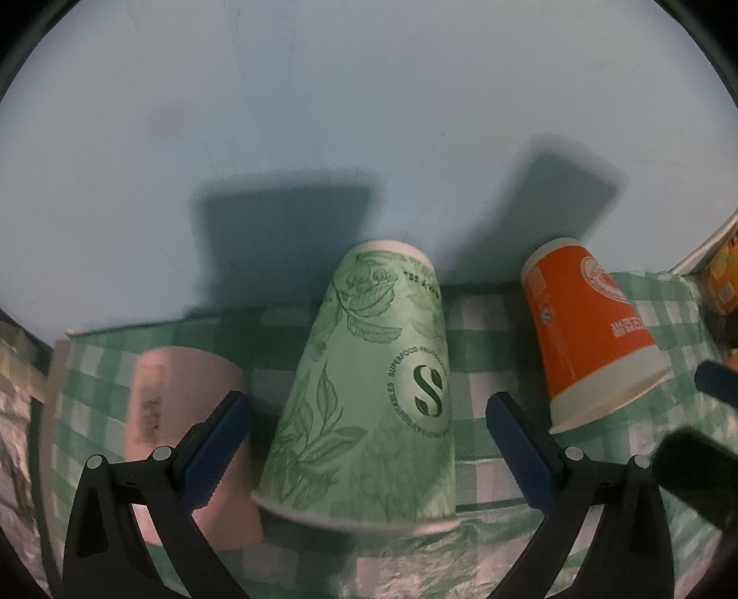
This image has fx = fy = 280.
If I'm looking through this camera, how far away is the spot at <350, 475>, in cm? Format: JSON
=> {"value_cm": 7.4}
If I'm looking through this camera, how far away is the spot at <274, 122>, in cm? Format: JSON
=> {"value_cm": 8.9}
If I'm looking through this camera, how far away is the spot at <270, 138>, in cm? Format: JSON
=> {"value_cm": 9.6}
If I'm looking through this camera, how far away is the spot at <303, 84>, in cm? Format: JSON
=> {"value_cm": 7.7}
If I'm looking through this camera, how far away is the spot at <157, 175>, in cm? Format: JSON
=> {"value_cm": 9.5}
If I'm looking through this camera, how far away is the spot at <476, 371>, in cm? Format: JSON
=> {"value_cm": 17.0}
